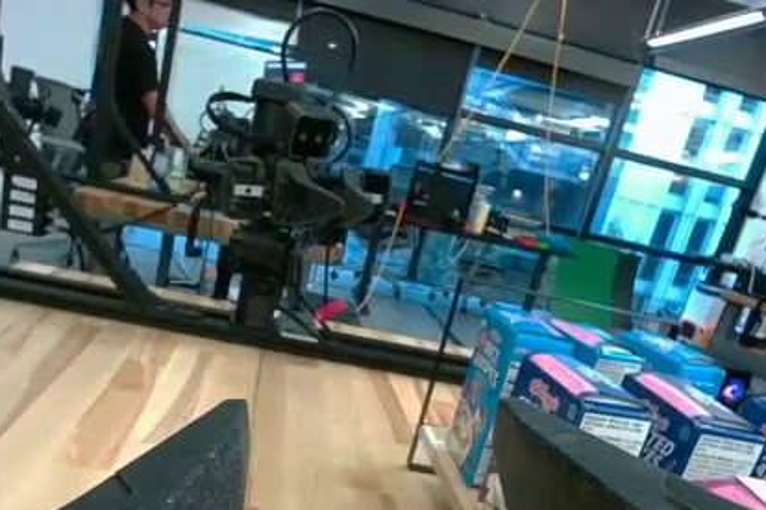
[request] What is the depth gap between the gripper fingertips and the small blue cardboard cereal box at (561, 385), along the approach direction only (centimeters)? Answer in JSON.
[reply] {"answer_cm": 19.2}
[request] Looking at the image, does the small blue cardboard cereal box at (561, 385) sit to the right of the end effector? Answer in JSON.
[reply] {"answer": true}
